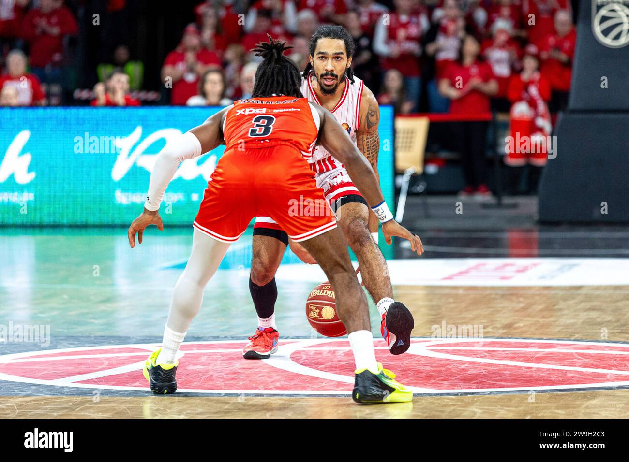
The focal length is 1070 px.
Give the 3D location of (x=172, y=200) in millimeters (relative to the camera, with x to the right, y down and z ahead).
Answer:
(-2011, -434, 15125)

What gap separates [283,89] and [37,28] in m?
14.9

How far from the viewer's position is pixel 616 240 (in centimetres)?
1349

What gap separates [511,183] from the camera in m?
19.5

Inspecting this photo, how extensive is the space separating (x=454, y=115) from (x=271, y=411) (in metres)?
13.6

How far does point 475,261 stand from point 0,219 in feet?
23.9

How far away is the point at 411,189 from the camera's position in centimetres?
1816

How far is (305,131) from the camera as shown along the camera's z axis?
565cm

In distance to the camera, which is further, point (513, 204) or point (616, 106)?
point (513, 204)

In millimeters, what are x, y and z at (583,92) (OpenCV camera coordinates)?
(3655, -1891, 14570)

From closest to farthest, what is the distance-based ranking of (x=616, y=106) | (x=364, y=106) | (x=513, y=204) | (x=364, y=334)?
1. (x=364, y=334)
2. (x=364, y=106)
3. (x=616, y=106)
4. (x=513, y=204)

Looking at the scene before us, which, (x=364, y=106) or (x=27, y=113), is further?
(x=27, y=113)

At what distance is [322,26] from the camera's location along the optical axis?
6926 mm

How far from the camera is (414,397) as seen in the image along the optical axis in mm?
5512

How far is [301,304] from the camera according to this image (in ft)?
29.5

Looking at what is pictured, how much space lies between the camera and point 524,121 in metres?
17.8

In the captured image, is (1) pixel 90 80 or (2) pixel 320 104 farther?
(1) pixel 90 80

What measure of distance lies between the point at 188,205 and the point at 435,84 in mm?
5771

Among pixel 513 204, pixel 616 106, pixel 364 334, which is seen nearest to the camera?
pixel 364 334

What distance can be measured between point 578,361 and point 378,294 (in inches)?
50.3

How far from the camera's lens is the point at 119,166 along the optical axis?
15.2 m

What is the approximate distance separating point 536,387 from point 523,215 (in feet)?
36.8

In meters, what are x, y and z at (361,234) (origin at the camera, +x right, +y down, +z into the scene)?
(0.29, 0.02, 6.60)
